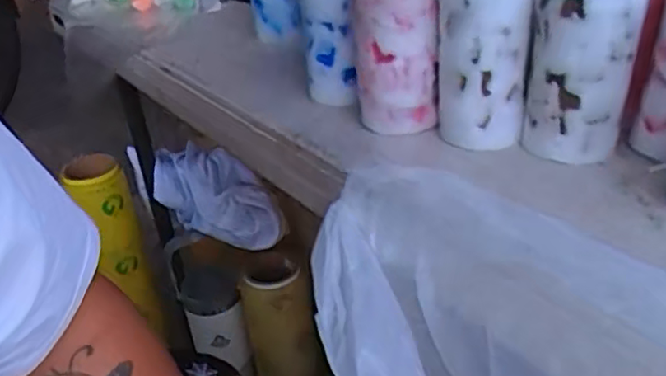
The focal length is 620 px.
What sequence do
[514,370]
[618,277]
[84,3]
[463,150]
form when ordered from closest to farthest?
[618,277], [514,370], [463,150], [84,3]

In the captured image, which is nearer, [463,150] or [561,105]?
[561,105]

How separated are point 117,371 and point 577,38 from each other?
30.6 cm

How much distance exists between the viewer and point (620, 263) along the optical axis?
0.875 feet

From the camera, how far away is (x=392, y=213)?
0.340 m

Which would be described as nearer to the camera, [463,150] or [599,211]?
[599,211]

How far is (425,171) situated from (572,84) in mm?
88

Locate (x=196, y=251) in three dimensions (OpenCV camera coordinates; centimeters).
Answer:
(-23.7, 11.1, 107.0)

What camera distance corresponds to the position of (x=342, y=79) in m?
0.435

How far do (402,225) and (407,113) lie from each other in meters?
0.086

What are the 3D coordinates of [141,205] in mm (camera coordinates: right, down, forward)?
(-316, 30, 1018)

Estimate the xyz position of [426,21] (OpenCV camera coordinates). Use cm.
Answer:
(5.3, -9.4, 36.2)

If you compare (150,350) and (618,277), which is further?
(150,350)

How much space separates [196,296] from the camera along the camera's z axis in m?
0.996

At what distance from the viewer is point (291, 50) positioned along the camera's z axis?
21.97 inches

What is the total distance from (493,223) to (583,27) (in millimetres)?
105

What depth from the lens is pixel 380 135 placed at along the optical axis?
1.323ft

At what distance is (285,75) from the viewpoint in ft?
1.761

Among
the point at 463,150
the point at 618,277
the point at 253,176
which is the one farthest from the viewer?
the point at 253,176

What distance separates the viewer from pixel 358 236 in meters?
0.344

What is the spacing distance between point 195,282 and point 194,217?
0.140m

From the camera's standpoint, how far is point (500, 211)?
1.043 ft

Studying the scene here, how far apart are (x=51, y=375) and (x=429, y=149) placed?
10.12 inches
